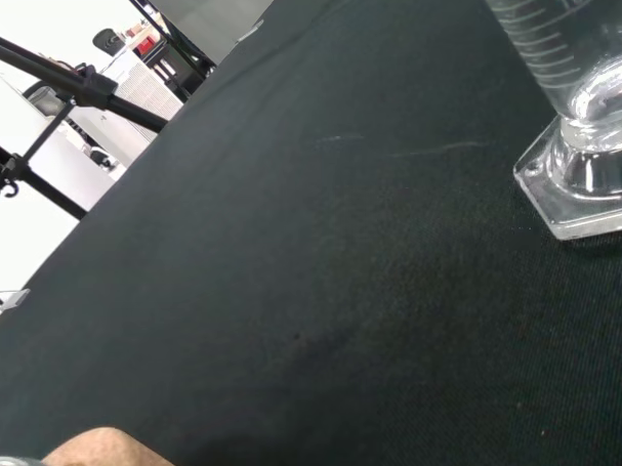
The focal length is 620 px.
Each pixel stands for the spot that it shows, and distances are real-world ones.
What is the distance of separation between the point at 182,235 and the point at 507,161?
0.215 m

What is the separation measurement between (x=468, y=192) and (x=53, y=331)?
303 mm

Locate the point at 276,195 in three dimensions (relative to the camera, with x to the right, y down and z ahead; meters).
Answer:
(-0.016, -0.018, 0.295)

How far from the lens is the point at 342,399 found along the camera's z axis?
0.514 ft

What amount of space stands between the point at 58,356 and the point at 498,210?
0.269 metres

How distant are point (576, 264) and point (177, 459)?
0.127m

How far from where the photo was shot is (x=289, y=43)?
550 mm

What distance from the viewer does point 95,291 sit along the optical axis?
39.5 cm

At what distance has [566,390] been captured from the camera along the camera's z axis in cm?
11.6

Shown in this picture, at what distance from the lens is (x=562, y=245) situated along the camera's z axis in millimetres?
143

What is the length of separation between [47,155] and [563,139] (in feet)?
9.041

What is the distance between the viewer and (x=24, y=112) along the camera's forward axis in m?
2.344

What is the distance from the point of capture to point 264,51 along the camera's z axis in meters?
0.605

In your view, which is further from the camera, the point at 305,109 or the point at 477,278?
the point at 305,109

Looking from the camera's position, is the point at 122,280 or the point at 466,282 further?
the point at 122,280

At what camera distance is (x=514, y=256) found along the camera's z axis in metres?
0.151

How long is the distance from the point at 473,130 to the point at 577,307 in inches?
3.76

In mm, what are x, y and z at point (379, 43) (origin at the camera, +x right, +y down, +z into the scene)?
(39, -109, 360)

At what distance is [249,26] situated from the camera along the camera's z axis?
204.0 centimetres

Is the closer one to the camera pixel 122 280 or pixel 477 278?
pixel 477 278

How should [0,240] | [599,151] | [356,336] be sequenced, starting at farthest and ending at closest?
[0,240] → [356,336] → [599,151]

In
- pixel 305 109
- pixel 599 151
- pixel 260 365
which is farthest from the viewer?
pixel 305 109

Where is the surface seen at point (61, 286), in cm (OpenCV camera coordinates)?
(-18.5, 4.0, 46.9)
